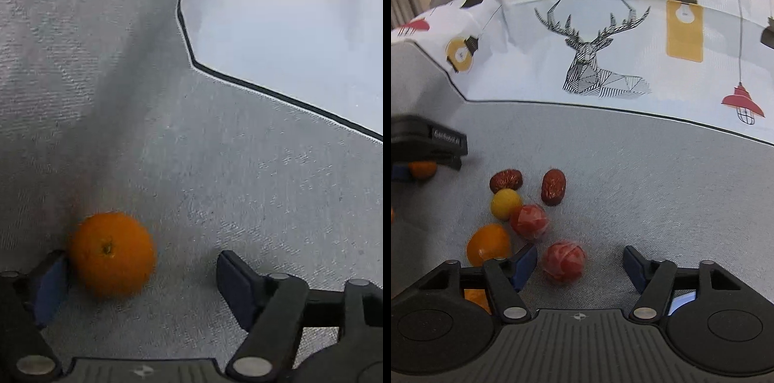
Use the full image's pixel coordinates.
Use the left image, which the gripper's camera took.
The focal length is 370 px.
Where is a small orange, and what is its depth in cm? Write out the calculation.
Pixel: (113, 255)
Edge pixels: (70, 258), (155, 251)
Apparent size = √((155 − 70)² + (258 − 251)²) = 85 px
Real size ≈ 3.6 cm
Depth = focal length × real size / apparent size = 370 × 3.6 / 85 = 15.7 cm
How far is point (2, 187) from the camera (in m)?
0.116
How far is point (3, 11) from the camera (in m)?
0.100
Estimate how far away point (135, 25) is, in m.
0.147
